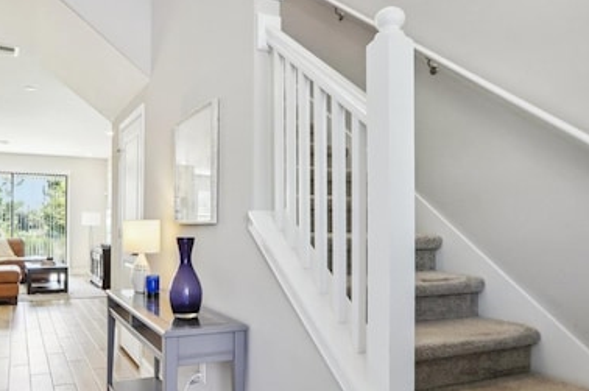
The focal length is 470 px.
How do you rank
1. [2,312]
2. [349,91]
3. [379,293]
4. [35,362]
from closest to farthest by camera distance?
1. [379,293]
2. [349,91]
3. [35,362]
4. [2,312]

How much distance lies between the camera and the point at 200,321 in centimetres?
196

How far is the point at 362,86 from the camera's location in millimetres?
3187

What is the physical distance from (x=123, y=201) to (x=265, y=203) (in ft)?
7.97

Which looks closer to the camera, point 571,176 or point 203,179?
point 571,176

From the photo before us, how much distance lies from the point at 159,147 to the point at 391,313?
220cm

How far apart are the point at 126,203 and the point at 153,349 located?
2205 mm

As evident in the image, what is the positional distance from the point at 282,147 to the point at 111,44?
6.03ft

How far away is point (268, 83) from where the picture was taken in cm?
197

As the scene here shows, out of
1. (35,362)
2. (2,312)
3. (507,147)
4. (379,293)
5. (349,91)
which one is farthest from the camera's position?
(2,312)

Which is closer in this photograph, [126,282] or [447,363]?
[447,363]

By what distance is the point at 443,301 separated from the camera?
2.18 m

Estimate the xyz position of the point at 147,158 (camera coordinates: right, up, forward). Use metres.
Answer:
(-1.07, 0.27, 3.27)

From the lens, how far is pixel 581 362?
1.94m

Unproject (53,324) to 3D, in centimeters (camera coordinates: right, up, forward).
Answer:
(-272, -146, 485)

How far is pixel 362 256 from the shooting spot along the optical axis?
1427 mm

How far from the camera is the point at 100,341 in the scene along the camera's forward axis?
418 centimetres

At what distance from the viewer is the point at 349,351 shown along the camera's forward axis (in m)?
1.41

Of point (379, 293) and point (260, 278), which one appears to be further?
point (260, 278)

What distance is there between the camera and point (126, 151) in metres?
3.85

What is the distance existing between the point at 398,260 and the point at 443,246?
1.28m

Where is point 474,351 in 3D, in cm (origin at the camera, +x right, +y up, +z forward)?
(68, -60, 186)

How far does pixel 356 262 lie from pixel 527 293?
3.60 ft
